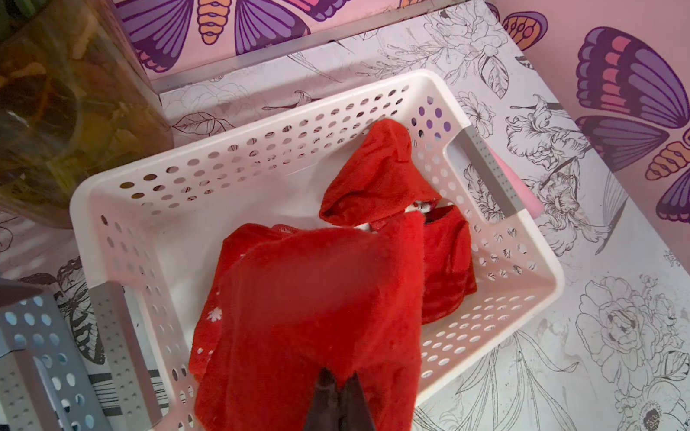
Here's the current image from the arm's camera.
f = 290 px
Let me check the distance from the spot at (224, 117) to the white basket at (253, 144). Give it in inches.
4.0 in
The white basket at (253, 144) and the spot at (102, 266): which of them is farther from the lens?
the white basket at (253, 144)
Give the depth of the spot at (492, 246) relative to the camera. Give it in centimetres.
27.0 cm
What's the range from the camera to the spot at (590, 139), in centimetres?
43.8 cm
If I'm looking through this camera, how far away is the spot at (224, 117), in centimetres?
30.3 cm
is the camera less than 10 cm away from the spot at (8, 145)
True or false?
false
